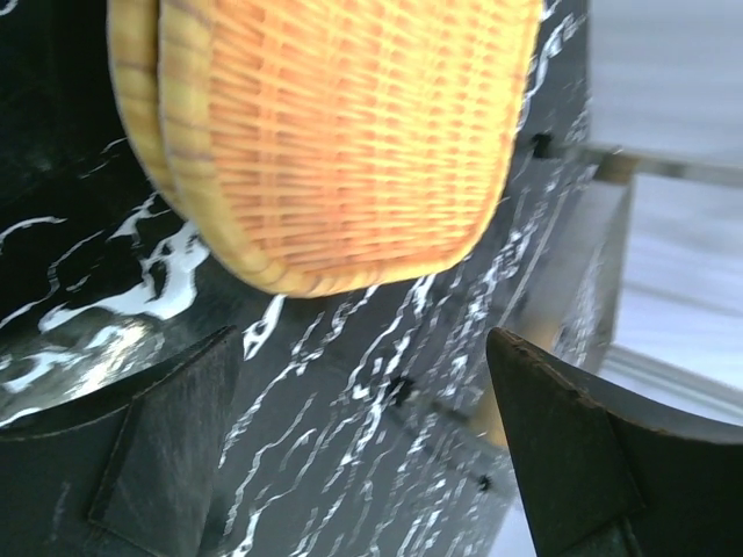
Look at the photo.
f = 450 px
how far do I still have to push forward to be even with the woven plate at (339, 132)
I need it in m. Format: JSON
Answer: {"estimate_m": 0.072}
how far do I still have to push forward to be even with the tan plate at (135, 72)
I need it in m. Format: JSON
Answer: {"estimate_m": 0.029}
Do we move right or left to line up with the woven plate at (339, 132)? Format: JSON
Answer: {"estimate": "left"}
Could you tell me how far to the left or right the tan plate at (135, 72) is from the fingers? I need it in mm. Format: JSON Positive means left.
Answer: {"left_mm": 57}
